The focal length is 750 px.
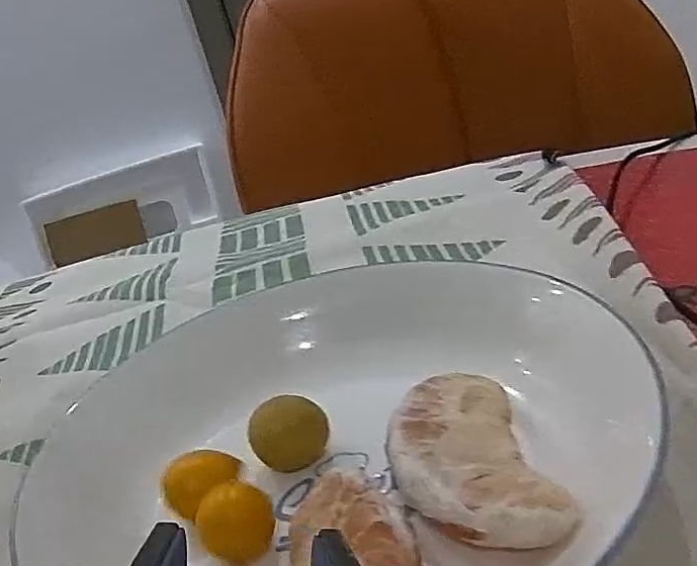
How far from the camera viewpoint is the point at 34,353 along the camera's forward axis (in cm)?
41.9

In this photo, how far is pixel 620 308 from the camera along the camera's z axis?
29.2cm

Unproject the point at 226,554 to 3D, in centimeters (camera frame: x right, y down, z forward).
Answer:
(-3.7, 8.4, 22.3)

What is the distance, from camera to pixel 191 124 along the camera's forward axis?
171.8 centimetres

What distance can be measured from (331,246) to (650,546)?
0.909 feet

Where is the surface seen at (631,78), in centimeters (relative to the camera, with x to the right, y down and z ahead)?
(29.3, -21.3, 72.0)

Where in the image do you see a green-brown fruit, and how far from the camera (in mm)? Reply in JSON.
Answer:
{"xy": [287, 434], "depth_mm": 258}

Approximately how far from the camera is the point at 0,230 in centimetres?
178.6

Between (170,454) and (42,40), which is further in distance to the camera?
(42,40)

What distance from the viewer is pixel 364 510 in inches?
8.13

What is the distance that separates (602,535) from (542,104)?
66.7cm

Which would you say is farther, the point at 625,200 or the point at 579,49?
the point at 579,49

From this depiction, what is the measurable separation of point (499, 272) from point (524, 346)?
0.034 metres

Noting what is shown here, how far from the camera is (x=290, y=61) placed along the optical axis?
72.4cm

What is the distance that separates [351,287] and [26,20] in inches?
62.98

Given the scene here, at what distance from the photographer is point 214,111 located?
170.8 cm

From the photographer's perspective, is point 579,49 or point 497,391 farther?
point 579,49

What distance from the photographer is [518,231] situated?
1.332 feet
